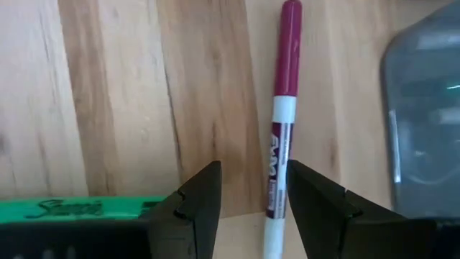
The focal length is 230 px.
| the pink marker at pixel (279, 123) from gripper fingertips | 26mm |
